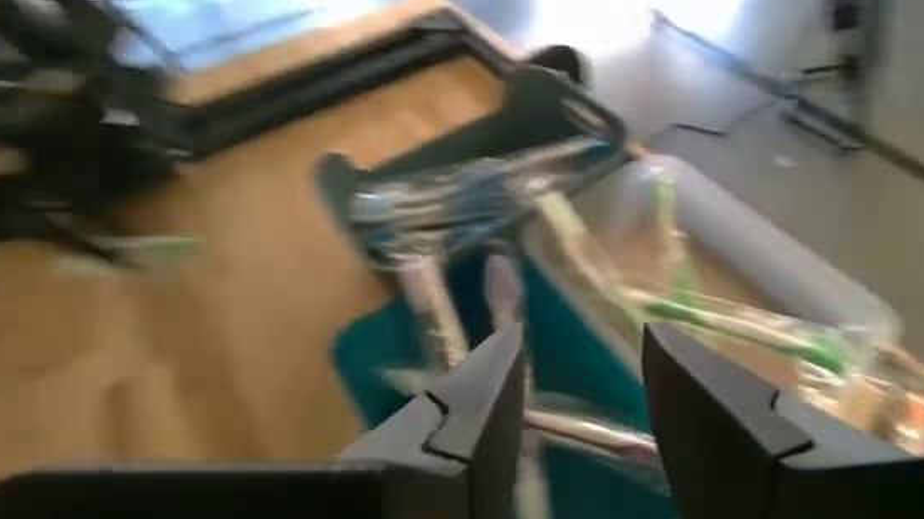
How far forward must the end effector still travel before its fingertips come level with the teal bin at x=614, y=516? 0.105 m
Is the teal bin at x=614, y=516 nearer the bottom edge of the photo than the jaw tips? Yes
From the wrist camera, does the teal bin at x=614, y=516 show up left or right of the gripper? Right
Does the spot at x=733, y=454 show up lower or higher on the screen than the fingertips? Lower
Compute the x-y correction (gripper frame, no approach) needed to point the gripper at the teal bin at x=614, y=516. Right: 0.025 m, down: 0.159 m
